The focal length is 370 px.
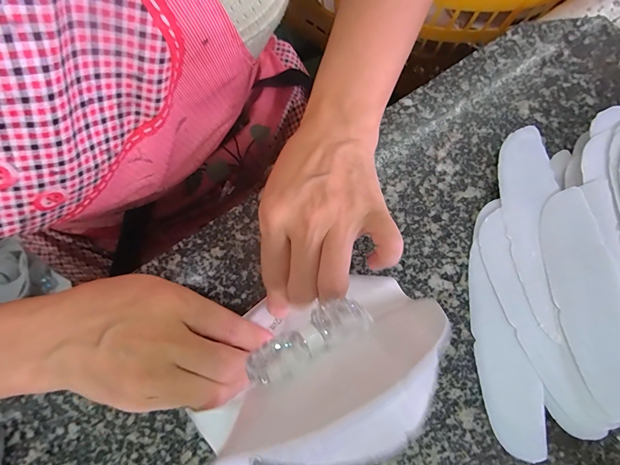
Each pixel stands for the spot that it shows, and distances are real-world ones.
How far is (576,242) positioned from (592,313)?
4.6 cm

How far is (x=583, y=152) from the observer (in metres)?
0.250

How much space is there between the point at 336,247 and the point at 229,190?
18.9cm

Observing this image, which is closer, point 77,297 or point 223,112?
point 77,297

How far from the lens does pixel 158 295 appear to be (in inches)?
7.66

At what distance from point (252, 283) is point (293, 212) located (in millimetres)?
79

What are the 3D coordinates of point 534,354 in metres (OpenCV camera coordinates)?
(0.147, 0.080, 0.235)

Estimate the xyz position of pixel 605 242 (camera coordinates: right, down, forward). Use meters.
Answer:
(0.194, 0.007, 0.235)

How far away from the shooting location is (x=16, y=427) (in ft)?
0.773

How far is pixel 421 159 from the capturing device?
0.891ft

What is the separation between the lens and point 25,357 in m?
0.186

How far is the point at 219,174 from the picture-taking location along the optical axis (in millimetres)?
339

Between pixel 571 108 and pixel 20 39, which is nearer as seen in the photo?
pixel 20 39

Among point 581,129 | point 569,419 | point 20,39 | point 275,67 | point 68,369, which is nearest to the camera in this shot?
point 20,39

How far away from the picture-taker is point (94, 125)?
0.192 meters

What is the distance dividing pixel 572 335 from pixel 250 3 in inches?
11.05

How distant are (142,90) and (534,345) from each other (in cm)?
28.2

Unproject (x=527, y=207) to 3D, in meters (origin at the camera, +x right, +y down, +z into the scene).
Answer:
(0.152, -0.018, 0.252)

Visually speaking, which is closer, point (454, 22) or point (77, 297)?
point (77, 297)

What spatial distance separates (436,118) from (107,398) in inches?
11.00

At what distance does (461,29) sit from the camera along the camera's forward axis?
0.404 m

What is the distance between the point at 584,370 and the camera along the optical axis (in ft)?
0.748

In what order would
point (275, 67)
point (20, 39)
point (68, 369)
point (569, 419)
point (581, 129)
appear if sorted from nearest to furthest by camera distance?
1. point (20, 39)
2. point (68, 369)
3. point (569, 419)
4. point (581, 129)
5. point (275, 67)
